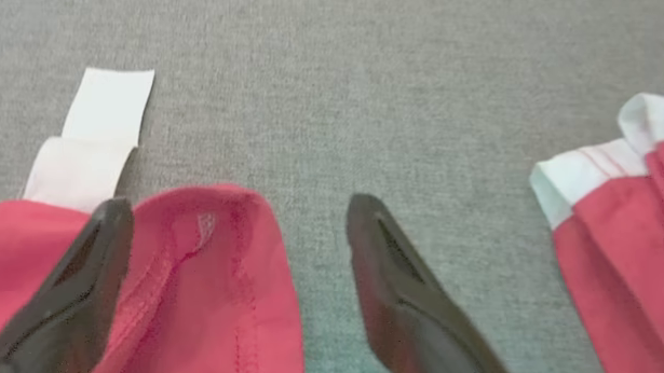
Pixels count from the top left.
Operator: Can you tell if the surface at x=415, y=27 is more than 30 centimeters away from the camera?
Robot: no
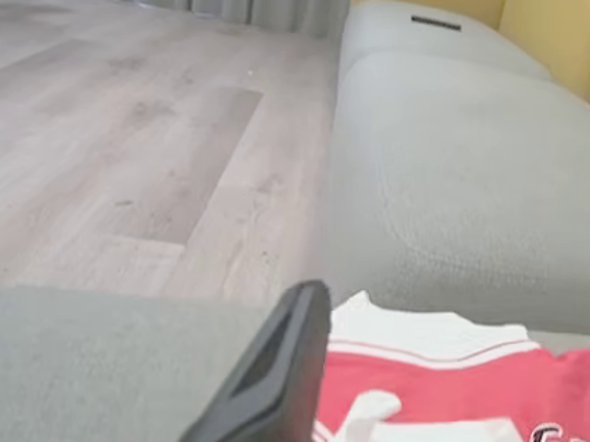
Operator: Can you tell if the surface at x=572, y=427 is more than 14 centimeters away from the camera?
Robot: yes
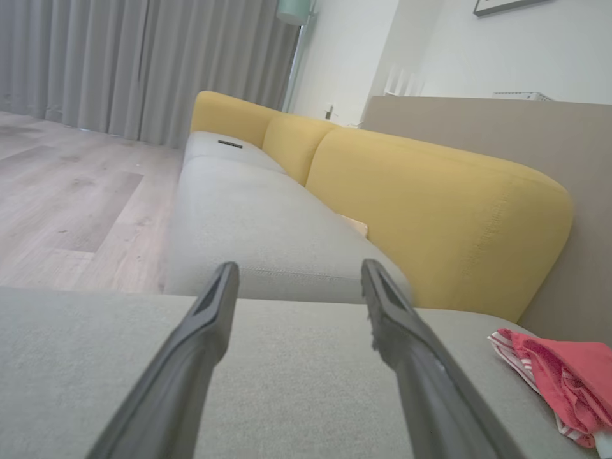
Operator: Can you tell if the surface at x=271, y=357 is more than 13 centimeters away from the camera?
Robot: yes
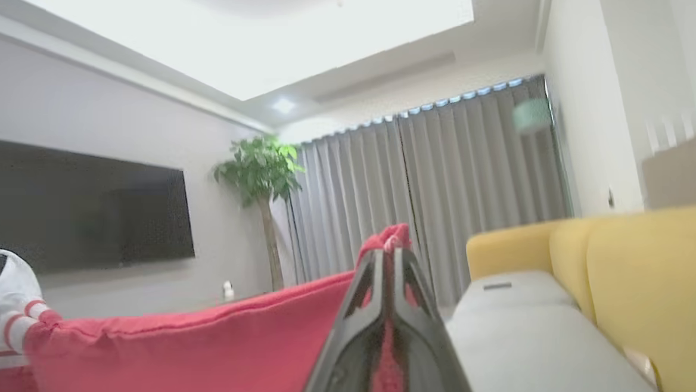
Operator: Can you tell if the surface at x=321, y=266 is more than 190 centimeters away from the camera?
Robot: yes
